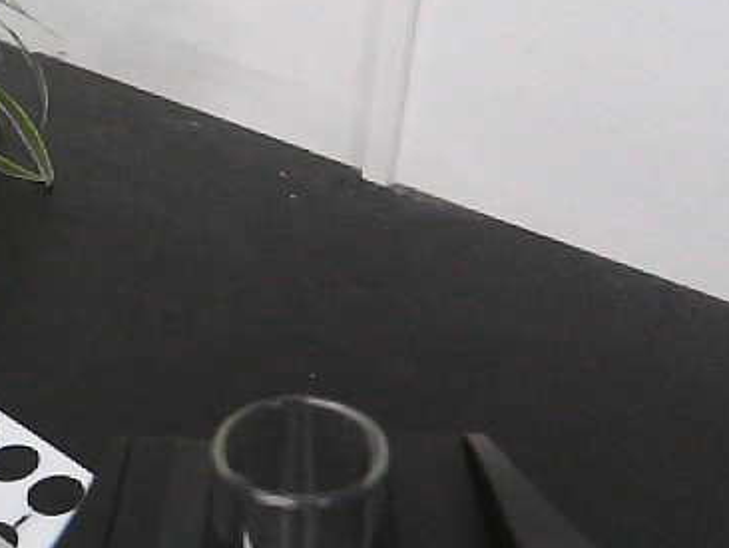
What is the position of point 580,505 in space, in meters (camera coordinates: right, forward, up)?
(0.120, 0.568, -0.129)

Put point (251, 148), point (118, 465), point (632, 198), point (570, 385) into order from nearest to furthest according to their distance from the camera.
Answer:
point (118, 465) → point (570, 385) → point (632, 198) → point (251, 148)

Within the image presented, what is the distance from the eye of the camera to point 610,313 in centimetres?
73.7

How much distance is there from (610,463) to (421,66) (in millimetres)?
370

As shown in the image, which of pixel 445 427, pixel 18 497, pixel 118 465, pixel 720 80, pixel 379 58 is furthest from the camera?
pixel 379 58

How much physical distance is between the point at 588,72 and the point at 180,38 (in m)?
0.401

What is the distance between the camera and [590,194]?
78.9 centimetres

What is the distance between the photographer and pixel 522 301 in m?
0.736

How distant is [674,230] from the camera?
30.22 inches

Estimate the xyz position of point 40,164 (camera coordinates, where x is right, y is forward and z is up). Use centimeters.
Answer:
(-27.0, 80.5, 9.2)

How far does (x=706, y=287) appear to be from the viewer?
0.774 metres

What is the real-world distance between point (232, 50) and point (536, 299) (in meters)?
0.379

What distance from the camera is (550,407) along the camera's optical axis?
639mm

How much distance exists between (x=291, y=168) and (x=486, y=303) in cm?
24.5

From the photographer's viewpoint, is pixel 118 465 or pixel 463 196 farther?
pixel 463 196

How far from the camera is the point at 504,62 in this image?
77.8 cm

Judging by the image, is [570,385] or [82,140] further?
[82,140]

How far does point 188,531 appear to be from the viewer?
3.80 inches

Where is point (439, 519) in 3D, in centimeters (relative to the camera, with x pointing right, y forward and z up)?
(0.8, 10.5, -2.6)

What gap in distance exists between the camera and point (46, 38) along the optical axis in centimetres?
103.1

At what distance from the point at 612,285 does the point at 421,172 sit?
19.3cm

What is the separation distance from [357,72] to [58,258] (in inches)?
12.06

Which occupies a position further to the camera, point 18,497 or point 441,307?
point 441,307
